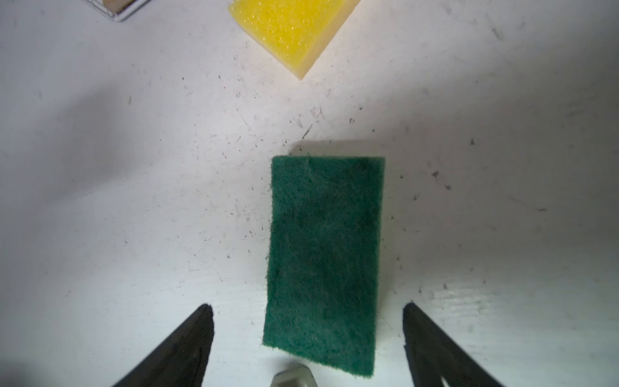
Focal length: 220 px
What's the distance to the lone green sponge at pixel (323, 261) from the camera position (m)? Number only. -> 0.129
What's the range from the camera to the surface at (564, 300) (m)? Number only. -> 0.111
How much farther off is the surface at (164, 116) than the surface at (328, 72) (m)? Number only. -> 0.046
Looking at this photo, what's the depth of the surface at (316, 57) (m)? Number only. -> 0.151
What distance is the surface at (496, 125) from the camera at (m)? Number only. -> 0.122
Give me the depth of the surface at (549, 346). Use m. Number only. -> 0.112
